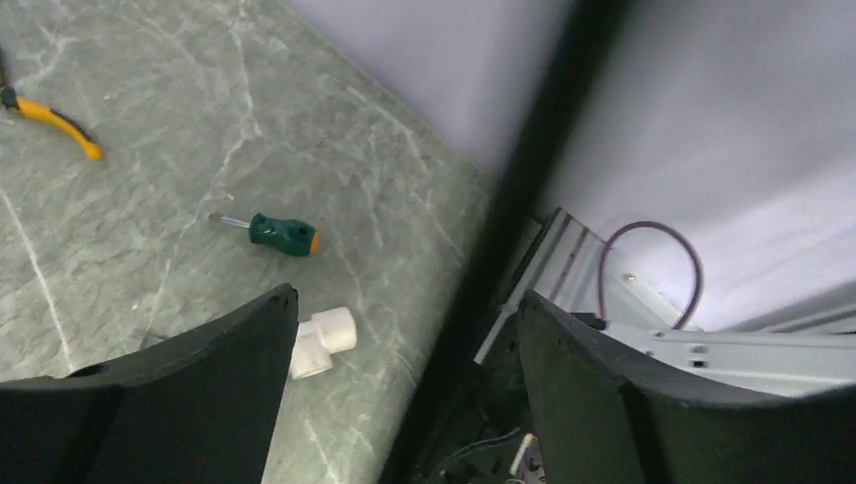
Query: How far into the scene is the green-handled screwdriver, counting from the camera? Roughly is fine. Write 'n/a' for anything that's not in the picture.
Result: 40cm
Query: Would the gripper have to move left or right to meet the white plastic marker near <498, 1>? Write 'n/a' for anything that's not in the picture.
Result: n/a
